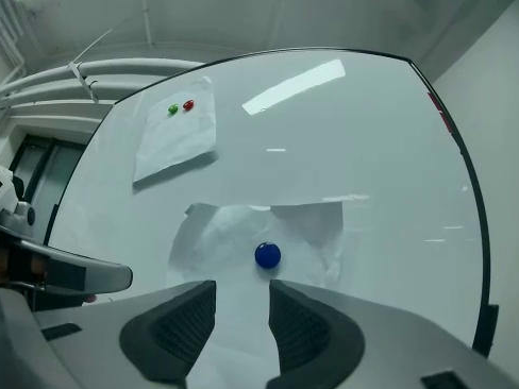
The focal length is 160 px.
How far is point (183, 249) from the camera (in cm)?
21.5
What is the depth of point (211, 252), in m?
0.200
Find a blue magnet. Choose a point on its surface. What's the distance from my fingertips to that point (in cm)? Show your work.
Where the fingertips would meet: pixel (233, 275), depth ≈ 10.7 cm
Blue magnet: pixel (267, 256), depth ≈ 17.2 cm
Ahead = object depth − fingertip depth = 17.2 − 10.7 = 6.5 cm
Right of the fingertips ≈ 3.4 cm
Down from the fingertips ≈ 1.0 cm
Distance = √(ahead² + right² + down²) = √(6.5² + 3.4² + 1.0²) = 7.4 cm
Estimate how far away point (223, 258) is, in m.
0.192
